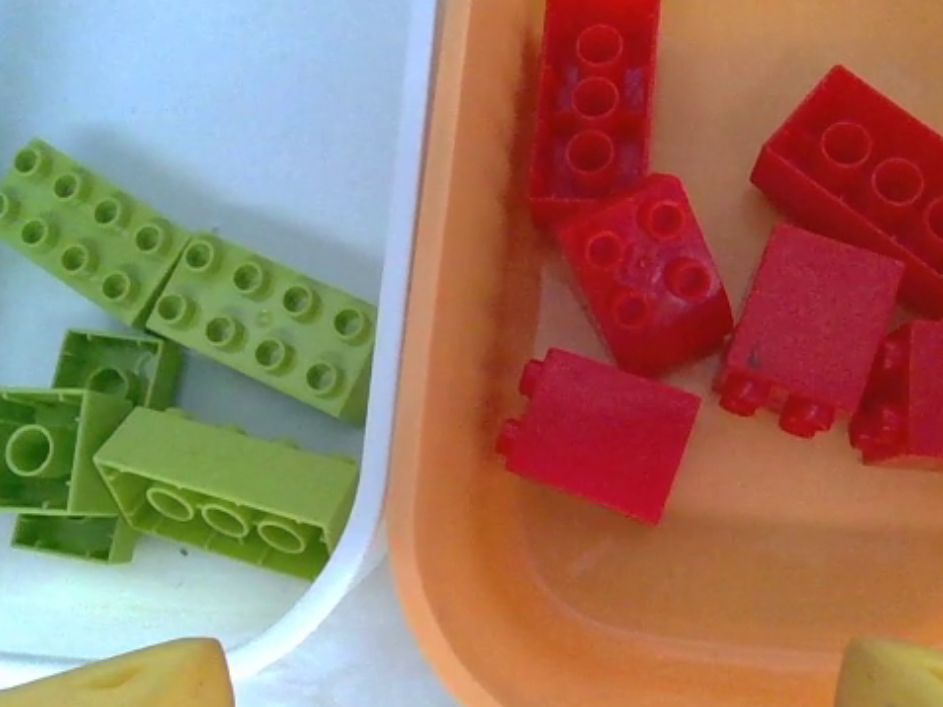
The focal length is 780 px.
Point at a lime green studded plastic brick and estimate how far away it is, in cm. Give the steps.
Position in the image: (52, 210)
Opposite edges: (54, 275), (111, 185)
Size in the image = √((111 − 54)² + (275 − 185)²) = 107 px
Actual size ≈ 3.1 cm
Depth = focal length × actual size / size in the image = 780 × 3.1 / 107 = 22.6 cm
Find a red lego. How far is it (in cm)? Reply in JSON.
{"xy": [853, 168], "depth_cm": 19.5}
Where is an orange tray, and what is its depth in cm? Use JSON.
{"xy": [655, 658], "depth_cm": 19.8}
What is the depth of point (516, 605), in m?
0.20
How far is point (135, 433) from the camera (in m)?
0.20
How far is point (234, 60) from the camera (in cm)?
24.9
